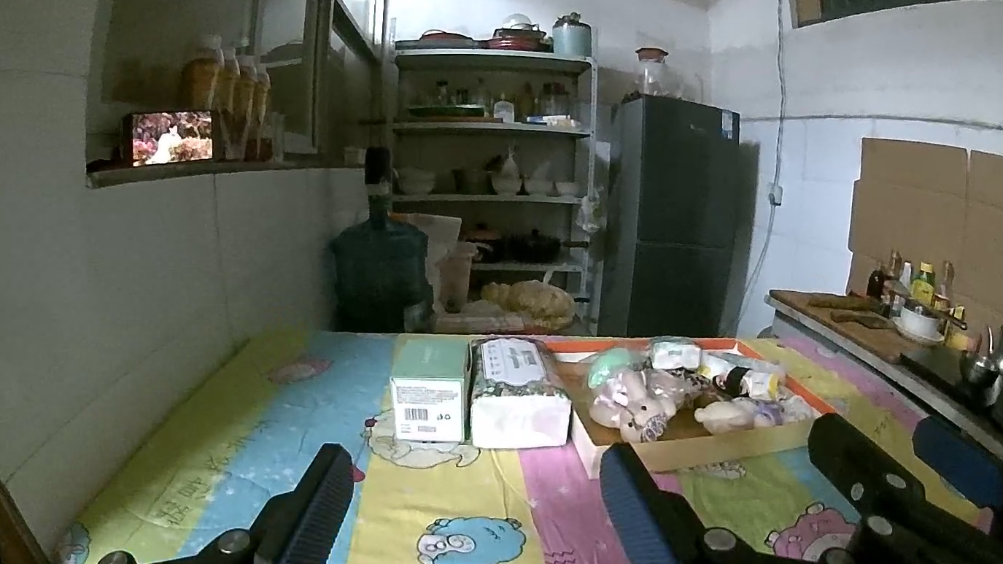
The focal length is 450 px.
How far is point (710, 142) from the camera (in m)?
1.810
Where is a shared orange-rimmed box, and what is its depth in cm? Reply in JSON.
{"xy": [688, 446], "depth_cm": 34.1}
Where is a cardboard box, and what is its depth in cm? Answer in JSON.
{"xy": [429, 374], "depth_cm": 38.3}
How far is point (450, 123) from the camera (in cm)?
195.1
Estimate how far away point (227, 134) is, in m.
0.524
